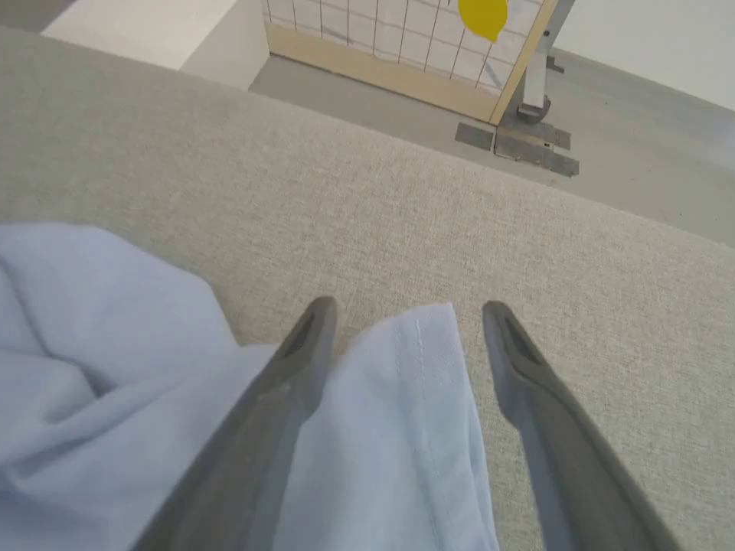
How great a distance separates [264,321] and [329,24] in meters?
0.642

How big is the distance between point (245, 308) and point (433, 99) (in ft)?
2.143

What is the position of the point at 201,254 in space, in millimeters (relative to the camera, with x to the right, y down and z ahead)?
(-82, -11, 194)

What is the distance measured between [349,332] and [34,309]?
12.9 centimetres

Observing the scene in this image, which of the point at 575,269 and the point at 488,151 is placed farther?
the point at 488,151

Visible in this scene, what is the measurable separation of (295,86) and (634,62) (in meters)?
0.676

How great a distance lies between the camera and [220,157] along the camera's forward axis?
0.225m

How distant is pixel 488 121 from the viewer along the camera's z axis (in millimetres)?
718

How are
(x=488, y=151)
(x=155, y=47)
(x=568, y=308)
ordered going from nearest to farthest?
(x=568, y=308), (x=155, y=47), (x=488, y=151)

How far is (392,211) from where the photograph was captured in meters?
0.223

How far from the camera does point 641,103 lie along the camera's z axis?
0.792 m

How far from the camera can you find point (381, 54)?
0.660 meters

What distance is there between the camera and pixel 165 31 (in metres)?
0.561

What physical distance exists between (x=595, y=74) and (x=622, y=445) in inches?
35.09

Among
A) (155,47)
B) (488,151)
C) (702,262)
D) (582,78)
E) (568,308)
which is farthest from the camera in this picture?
(582,78)

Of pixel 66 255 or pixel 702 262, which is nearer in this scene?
pixel 66 255

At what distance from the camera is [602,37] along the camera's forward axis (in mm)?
681

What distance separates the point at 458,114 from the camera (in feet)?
2.359

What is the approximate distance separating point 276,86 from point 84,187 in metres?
0.624

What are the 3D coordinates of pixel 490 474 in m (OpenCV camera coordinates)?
(0.054, 0.087, 0.162)

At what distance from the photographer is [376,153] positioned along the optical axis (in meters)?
0.240

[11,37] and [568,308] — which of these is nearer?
[568,308]

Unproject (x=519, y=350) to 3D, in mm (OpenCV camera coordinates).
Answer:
(37, 18, 90)
